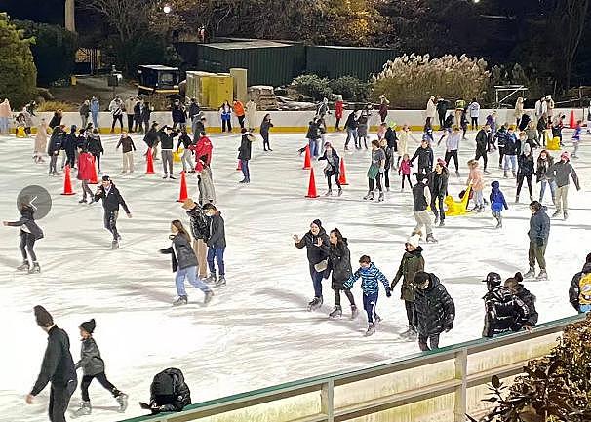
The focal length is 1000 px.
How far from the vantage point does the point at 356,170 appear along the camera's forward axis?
22.5 m

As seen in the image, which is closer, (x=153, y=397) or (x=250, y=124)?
(x=153, y=397)

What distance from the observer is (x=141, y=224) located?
54.3ft

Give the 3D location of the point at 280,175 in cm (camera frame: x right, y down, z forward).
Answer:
(-33, -76, 2153)

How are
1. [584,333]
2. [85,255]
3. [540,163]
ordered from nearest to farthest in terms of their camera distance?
[584,333]
[85,255]
[540,163]

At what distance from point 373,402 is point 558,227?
11.3 meters

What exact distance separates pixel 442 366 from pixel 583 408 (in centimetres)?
306

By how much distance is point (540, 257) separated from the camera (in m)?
13.3

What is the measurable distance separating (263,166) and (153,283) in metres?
9.85

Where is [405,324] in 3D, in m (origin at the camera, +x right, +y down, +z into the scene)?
(1.24, 1.28, 11.32)

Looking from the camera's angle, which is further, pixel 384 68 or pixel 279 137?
pixel 384 68

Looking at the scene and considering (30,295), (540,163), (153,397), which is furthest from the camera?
(540,163)

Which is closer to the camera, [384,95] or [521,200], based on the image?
[521,200]

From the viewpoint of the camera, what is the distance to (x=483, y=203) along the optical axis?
18047 mm

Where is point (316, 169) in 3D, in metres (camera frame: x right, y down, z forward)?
(0.48, -0.95, 22.69)

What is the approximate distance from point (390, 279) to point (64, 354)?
6494 mm

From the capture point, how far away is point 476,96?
36.6 meters

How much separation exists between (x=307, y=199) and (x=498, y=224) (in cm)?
392

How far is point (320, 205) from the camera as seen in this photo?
18.4 meters

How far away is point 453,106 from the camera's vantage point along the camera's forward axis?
35312 millimetres

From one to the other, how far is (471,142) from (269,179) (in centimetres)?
862

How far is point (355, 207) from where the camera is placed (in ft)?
60.2

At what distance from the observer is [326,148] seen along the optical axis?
62.4 ft
